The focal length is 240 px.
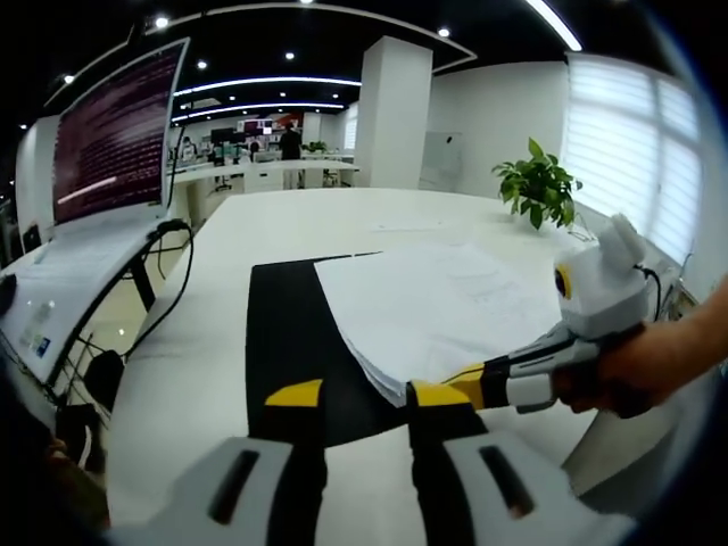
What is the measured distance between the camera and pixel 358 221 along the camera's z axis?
0.641 meters

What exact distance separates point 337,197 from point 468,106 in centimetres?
315.0

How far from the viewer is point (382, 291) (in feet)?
1.124

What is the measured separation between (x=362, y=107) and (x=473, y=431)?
11.313ft

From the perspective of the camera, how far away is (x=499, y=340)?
0.835 feet

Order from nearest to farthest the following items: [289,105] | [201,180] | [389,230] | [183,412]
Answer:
[183,412]
[389,230]
[201,180]
[289,105]

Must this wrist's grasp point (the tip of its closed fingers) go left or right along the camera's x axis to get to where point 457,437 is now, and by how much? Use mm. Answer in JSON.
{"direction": "right", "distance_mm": 26}

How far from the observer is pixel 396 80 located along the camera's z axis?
219.4 cm

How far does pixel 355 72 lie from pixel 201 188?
3966 mm

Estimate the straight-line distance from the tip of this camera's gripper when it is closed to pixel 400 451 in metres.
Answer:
0.095

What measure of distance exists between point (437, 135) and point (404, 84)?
3.576 feet

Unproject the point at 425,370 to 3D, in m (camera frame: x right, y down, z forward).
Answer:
(0.060, 0.098, 0.222)

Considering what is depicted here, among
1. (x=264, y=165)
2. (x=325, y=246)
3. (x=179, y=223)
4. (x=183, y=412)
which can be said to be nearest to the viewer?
(x=183, y=412)

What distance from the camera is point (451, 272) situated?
0.400 metres

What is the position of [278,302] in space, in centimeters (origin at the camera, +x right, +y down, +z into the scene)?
(-12.0, 4.0, 30.7)

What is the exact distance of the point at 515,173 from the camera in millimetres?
799

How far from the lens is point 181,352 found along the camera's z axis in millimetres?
204

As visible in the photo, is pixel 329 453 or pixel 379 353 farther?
pixel 379 353

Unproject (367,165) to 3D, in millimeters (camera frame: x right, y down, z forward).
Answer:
(16, -1326, 2755)

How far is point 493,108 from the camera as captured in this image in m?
2.253

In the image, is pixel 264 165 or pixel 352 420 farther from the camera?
pixel 264 165

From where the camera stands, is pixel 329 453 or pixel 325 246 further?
pixel 325 246

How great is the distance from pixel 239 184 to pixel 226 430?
5980 mm

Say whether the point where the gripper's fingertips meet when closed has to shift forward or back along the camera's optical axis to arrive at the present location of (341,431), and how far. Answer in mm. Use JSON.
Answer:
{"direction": "forward", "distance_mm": 49}

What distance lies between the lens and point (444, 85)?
9.544ft

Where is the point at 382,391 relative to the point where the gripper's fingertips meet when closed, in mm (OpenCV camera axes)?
(11, 49, 82)

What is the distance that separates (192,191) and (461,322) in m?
3.402
